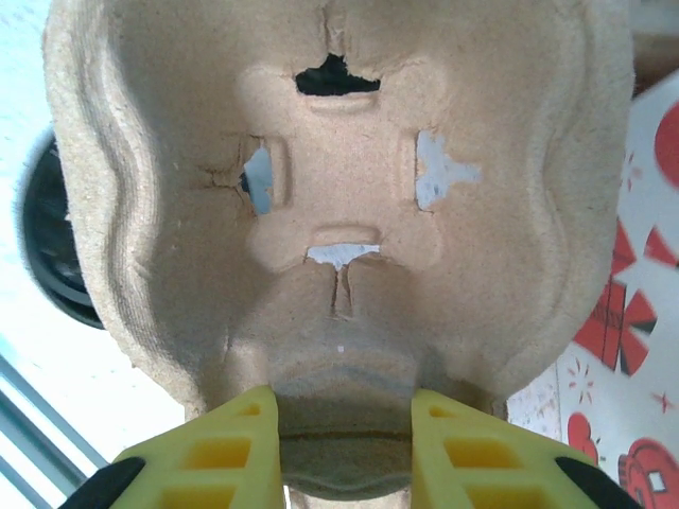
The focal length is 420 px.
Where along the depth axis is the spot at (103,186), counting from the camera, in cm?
It's 7.8cm away.
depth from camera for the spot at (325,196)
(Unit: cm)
11.6cm or so.
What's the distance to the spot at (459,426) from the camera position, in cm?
The camera is 7.2cm from the spot at (459,426).
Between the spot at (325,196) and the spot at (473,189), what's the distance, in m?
My estimate is 0.040m.
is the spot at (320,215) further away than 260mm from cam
Nope.
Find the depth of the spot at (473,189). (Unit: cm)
The camera is 9.9cm from the spot at (473,189).
